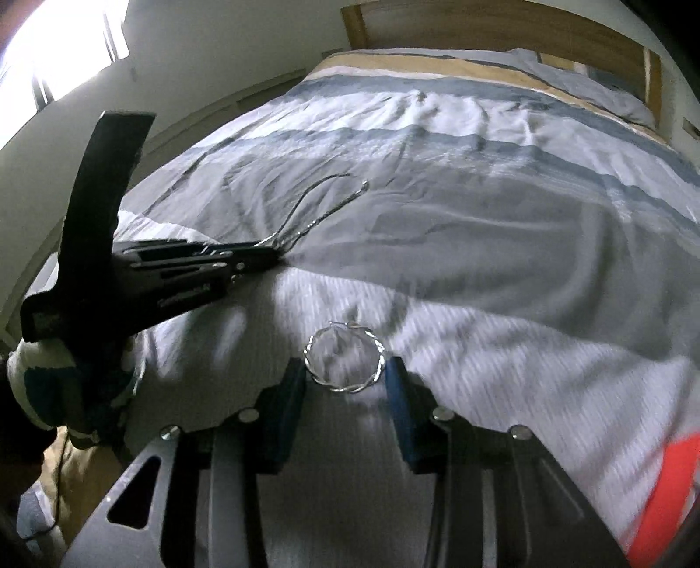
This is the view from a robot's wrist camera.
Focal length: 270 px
depth at pixel [181, 320] - 16.9 cm
range pixel [339, 129] to pixel [545, 215] - 32.0 cm
range to pixel [545, 215] - 15.8 cm
pixel [257, 115] distance to camera - 61.4 cm
deeper of pixel [403, 342] and pixel [294, 512] - pixel [403, 342]
pixel [339, 129] depth estimate - 35.5 cm
